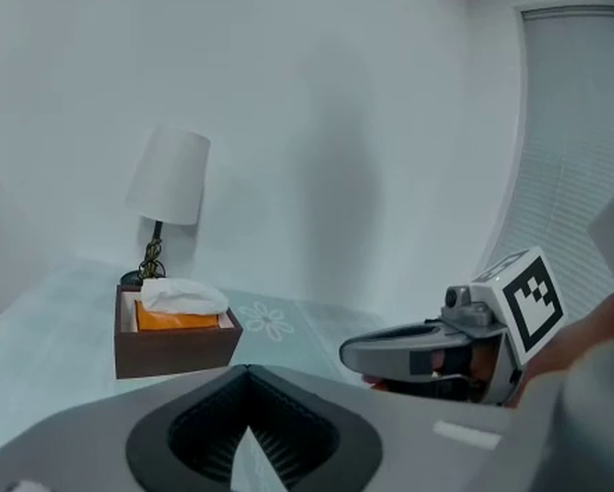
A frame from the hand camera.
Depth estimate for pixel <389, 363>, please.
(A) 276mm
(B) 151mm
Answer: B
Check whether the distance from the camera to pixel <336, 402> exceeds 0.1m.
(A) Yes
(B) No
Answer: B
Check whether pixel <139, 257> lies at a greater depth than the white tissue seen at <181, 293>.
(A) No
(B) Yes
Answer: B
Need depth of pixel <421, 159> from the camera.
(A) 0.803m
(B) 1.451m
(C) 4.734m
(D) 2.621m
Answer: A
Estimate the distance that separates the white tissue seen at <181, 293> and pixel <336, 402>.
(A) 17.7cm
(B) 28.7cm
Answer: B
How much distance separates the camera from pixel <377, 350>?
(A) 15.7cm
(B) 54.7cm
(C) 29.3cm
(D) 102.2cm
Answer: A
